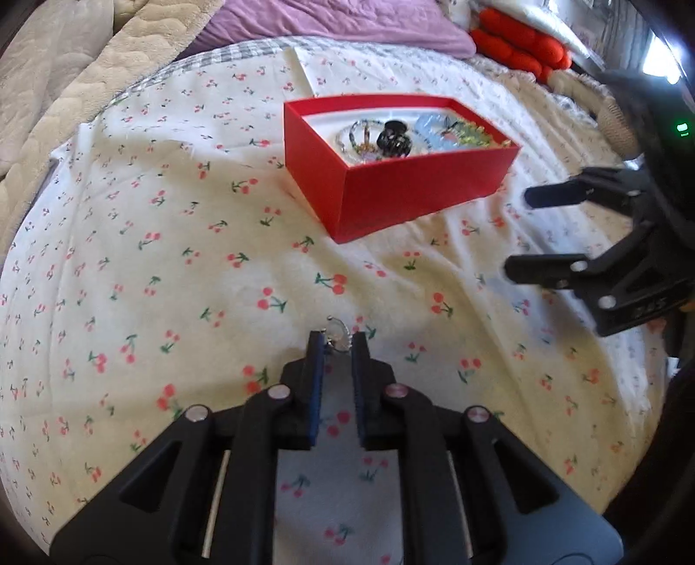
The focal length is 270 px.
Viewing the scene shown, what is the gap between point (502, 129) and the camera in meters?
0.283

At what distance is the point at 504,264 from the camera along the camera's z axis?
0.430 feet

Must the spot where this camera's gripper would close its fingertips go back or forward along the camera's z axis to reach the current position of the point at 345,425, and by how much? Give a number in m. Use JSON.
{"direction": "back", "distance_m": 0.022}

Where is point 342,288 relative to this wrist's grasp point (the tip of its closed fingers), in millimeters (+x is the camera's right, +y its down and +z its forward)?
(4, -27, 15)

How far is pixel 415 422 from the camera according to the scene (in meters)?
0.062

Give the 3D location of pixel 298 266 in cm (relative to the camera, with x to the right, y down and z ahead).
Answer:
(-2.1, -0.4, 14.9)

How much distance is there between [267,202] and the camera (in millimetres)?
161

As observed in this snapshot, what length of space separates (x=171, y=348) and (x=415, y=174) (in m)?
0.165

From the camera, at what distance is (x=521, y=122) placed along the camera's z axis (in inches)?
12.29

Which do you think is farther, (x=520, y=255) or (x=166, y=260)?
(x=166, y=260)

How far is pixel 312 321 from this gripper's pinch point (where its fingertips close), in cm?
1.6

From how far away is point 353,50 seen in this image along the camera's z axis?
32.5 cm

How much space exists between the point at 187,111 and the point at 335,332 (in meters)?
0.295

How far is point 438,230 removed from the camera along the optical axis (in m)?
0.176

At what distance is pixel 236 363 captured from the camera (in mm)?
119

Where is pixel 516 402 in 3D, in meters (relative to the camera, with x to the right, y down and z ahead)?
(0.104, 0.074, 0.115)

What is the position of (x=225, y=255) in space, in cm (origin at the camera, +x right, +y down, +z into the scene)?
(-6.5, -1.1, 14.8)

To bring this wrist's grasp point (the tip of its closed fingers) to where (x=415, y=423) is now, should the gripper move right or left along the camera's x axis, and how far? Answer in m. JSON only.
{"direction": "right", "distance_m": 0.021}

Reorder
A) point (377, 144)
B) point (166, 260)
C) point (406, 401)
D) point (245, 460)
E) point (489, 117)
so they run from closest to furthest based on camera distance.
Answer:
point (245, 460)
point (406, 401)
point (166, 260)
point (377, 144)
point (489, 117)

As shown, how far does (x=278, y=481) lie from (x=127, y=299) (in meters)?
0.135

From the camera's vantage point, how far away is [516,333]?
14.0 cm

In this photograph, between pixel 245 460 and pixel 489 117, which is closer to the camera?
pixel 245 460

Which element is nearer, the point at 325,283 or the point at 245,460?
the point at 245,460

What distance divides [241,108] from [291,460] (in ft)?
1.026

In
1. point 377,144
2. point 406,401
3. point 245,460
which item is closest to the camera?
point 245,460

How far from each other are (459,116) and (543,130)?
29.9cm

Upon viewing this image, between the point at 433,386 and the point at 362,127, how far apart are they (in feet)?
0.575
